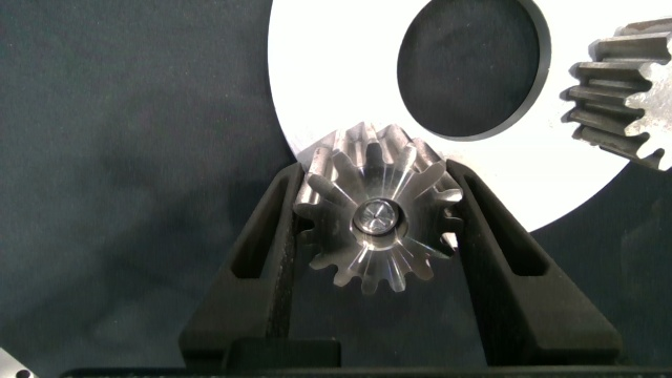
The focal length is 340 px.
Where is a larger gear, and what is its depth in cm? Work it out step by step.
Pixel: (379, 195)
Edges: (302, 186), (456, 232)
Size in the image = sqrt((456 - 302)^2 + (232 - 186)^2) = 161 px
True size: about 4.7 cm
Distance = focal length * true size / size in the image = 340 * 4.7 / 161 = 9.9 cm
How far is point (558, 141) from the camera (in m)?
0.121
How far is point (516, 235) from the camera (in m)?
0.088
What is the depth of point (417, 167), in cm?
10.0
